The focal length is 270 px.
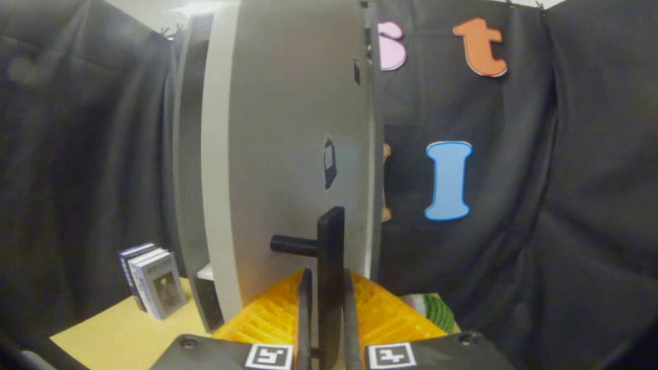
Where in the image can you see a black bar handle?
(331, 269)

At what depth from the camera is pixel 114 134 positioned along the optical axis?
0.77m

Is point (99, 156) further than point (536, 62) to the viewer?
Yes

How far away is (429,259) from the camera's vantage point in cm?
84.3

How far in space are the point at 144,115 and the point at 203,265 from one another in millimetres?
807

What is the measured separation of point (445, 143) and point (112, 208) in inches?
46.47

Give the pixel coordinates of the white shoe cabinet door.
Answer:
[282,127]

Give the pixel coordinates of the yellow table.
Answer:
(124, 344)

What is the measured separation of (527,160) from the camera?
23.92 inches

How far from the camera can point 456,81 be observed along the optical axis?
0.69 m

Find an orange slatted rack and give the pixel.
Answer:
[394,319]

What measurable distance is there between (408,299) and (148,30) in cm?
158.0

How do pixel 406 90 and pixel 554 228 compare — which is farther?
pixel 406 90

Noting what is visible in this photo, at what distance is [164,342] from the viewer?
1.833 ft

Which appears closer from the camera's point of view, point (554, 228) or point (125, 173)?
point (554, 228)

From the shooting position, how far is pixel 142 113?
89.2 centimetres

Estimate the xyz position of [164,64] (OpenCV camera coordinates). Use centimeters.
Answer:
(-75.6, -61.2, 96.2)

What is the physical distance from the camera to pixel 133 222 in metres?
0.87

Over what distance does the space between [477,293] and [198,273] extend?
87.6cm

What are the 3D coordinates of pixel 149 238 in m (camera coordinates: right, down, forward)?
(-0.738, 0.269, 0.937)

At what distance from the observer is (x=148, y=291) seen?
62.6cm
